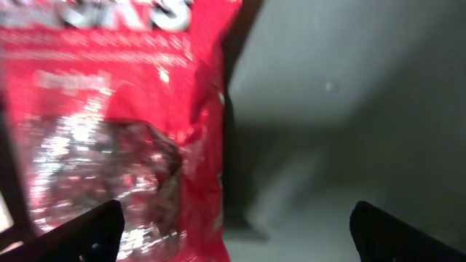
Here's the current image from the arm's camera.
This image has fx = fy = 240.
Report the distance the red snack bag @ [113, 89] lies ahead of the fingertips along the gripper's heading.
A) 0.025 m B) 0.051 m C) 0.006 m D) 0.012 m
-> A
lateral offset of the red snack bag @ [113, 89] from the gripper fingers?
A) left by 0.050 m B) right by 0.050 m
-> A
camera view, up or down, to get the fingers pointed at the red snack bag @ [113, 89]
A) up B) down
-> A
